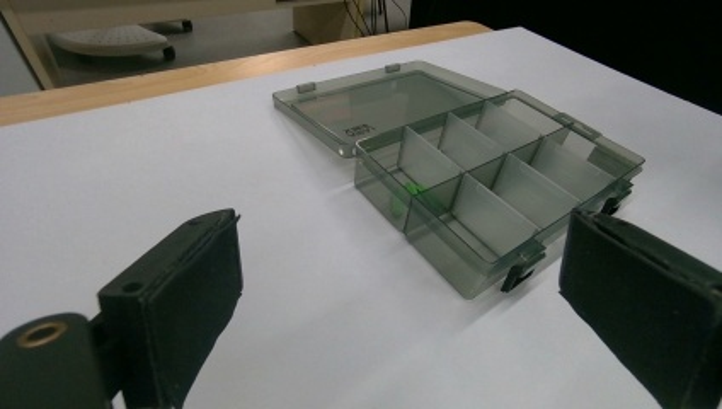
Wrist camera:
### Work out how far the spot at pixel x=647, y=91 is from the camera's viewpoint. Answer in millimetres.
485 millimetres

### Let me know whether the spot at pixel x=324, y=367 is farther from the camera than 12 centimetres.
Yes

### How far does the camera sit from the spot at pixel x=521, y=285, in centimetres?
24.1 centimetres

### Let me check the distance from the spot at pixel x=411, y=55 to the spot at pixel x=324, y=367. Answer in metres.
0.420 metres

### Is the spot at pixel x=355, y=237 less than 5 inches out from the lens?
No

